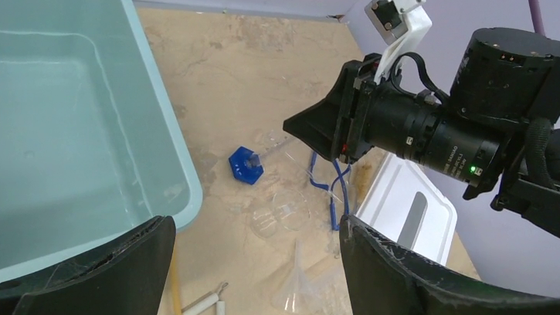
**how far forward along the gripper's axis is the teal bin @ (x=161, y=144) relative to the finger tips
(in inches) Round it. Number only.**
6

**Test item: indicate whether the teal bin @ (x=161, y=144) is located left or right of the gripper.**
left

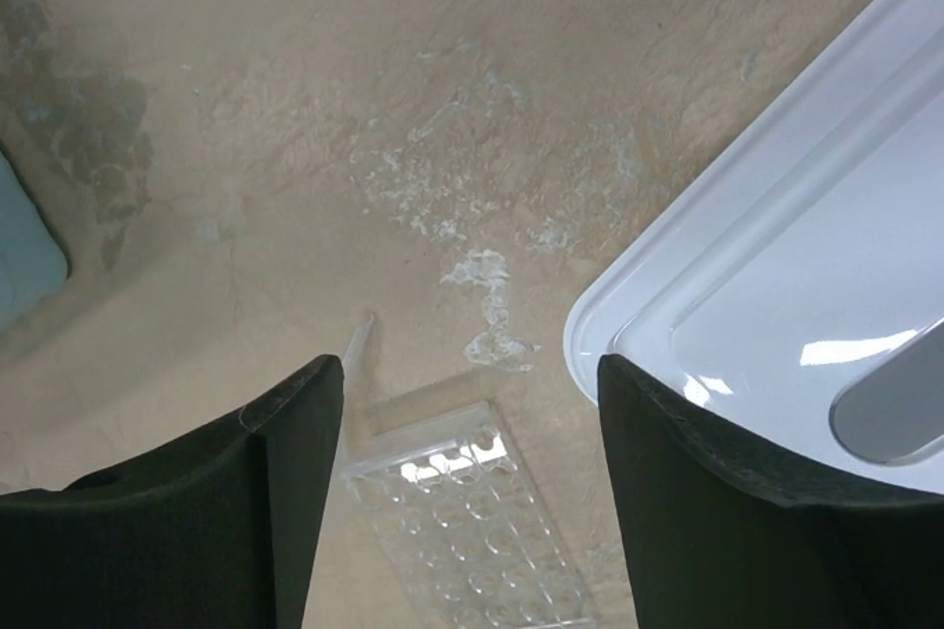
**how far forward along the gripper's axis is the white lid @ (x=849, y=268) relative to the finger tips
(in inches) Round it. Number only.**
2

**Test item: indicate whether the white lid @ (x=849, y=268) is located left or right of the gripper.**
right

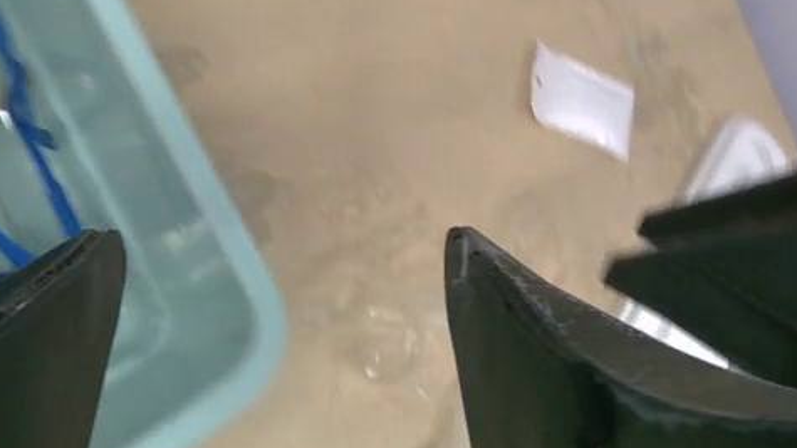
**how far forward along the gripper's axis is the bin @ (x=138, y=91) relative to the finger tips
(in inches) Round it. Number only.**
4

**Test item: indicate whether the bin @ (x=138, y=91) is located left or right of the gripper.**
left

